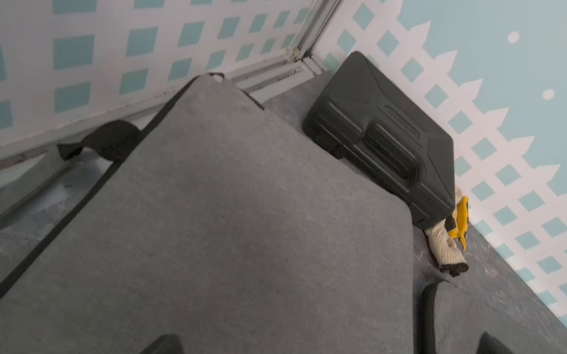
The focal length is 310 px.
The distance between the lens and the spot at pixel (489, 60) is 44.7 cm.
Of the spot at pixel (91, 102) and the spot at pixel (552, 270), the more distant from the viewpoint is the spot at pixel (552, 270).
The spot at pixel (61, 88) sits 29.5 cm from the camera.
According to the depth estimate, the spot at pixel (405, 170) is 40.3 cm from the camera.
